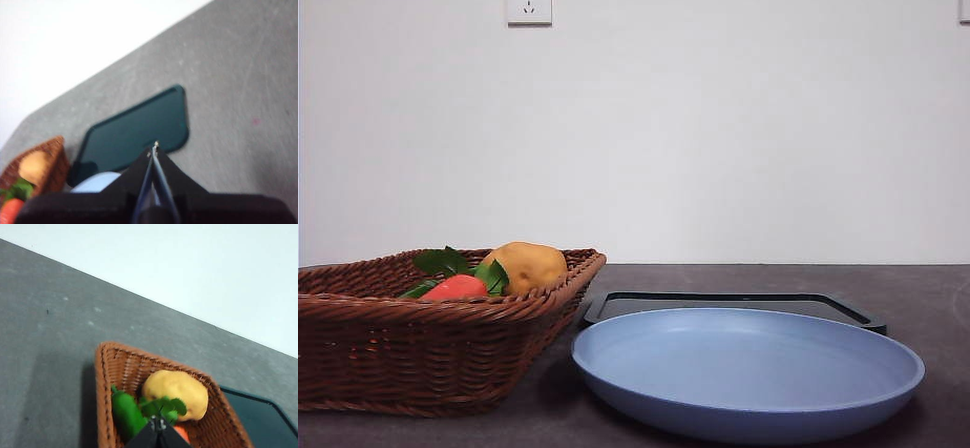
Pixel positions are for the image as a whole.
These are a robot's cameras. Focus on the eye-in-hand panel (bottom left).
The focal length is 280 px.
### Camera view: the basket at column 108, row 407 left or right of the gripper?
Left

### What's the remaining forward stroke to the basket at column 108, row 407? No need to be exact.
About 5 in

